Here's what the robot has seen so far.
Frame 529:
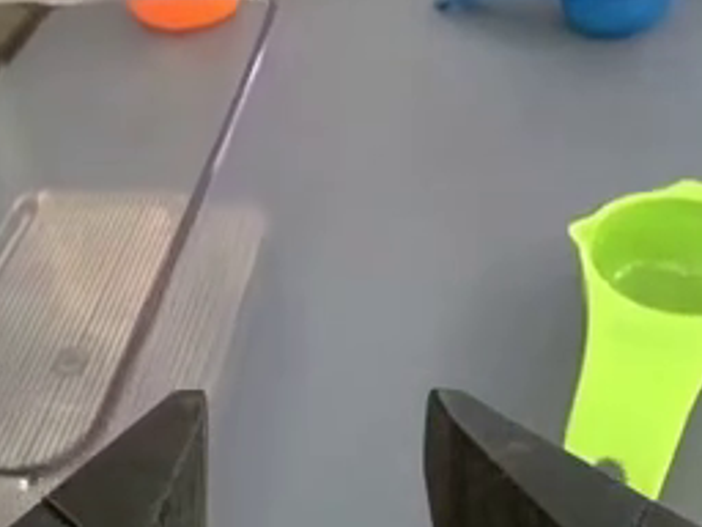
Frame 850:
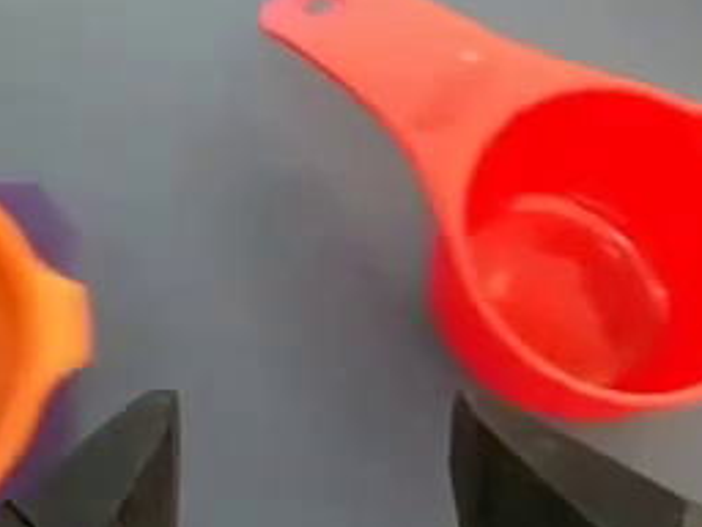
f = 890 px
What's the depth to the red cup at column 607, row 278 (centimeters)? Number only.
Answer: 24
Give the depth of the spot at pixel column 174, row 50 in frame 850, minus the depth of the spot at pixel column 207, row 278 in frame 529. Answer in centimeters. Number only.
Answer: -12
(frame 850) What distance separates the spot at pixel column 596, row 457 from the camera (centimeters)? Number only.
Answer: 9
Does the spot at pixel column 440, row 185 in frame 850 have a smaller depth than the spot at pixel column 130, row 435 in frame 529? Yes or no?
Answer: no
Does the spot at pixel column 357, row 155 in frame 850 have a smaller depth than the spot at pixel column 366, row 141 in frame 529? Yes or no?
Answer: yes
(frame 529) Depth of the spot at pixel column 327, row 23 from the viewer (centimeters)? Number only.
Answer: 54
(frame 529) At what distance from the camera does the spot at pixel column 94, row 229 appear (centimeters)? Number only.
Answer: 41
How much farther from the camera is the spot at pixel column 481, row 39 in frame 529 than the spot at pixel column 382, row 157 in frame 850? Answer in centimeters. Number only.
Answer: 25
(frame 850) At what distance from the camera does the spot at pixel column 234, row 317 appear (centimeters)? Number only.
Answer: 23
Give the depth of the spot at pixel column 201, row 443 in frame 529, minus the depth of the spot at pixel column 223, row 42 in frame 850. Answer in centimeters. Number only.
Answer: -17
